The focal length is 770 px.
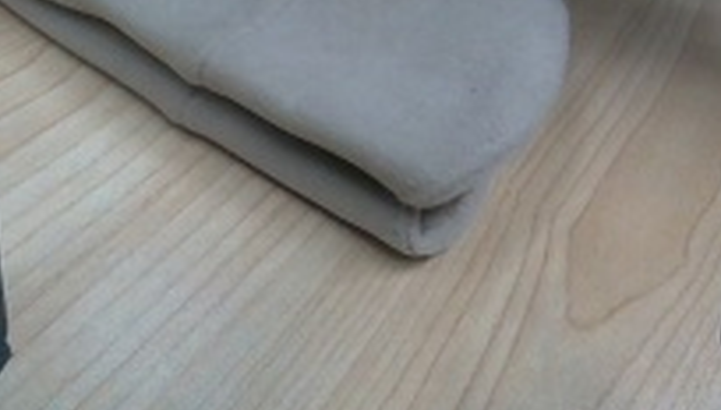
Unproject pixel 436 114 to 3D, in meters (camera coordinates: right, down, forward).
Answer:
(0.014, -0.017, 0.146)

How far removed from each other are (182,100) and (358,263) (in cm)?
5.3

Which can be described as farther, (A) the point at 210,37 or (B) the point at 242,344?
(A) the point at 210,37

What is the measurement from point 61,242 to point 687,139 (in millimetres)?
147

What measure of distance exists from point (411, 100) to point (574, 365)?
0.187 feet

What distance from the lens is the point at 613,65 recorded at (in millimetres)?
209

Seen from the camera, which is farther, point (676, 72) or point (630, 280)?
point (676, 72)

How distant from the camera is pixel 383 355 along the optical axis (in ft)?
0.451

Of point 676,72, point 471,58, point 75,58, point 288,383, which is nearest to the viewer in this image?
point 288,383

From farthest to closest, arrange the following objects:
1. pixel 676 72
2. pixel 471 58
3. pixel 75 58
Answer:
1. pixel 676 72
2. pixel 75 58
3. pixel 471 58

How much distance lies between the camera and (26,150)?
0.152 meters

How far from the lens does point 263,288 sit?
142 mm

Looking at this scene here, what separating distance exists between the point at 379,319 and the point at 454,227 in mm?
26

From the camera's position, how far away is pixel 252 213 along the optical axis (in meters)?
0.153

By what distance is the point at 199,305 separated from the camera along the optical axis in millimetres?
137

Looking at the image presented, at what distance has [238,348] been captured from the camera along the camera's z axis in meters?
0.133

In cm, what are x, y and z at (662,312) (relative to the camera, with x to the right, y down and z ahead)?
(5.8, 2.1, 15.6)

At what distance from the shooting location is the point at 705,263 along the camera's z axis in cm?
16.7

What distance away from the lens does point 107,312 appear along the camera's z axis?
132mm

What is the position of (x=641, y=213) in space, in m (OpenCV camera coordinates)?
(0.061, 0.002, 0.174)

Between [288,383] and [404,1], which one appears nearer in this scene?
[288,383]

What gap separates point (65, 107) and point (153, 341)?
6.2cm

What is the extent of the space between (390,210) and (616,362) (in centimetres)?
5.0
